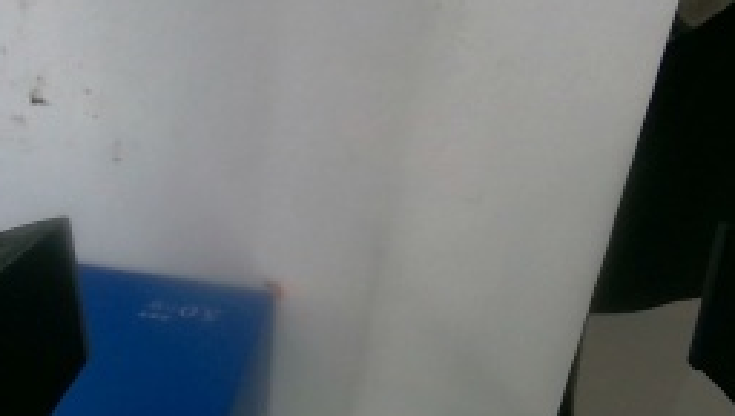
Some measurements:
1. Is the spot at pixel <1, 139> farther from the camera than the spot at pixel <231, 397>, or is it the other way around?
the spot at pixel <1, 139>
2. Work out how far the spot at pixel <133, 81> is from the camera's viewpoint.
around 262 mm
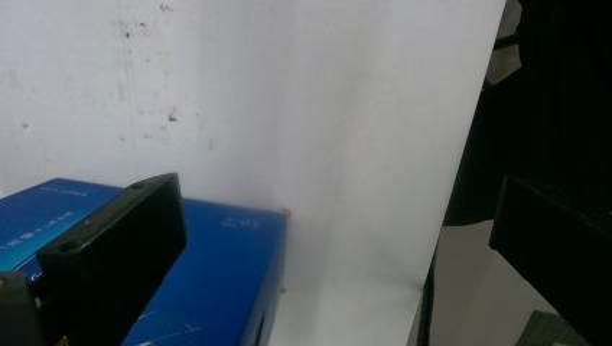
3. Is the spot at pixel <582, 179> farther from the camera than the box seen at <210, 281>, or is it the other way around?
the spot at pixel <582, 179>
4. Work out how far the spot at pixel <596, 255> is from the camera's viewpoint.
around 64 mm
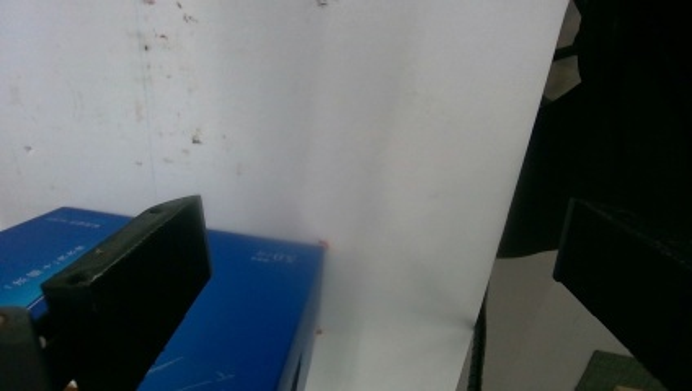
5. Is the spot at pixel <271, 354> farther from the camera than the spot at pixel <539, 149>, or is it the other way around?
the spot at pixel <539, 149>
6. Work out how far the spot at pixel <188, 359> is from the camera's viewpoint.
around 183 mm
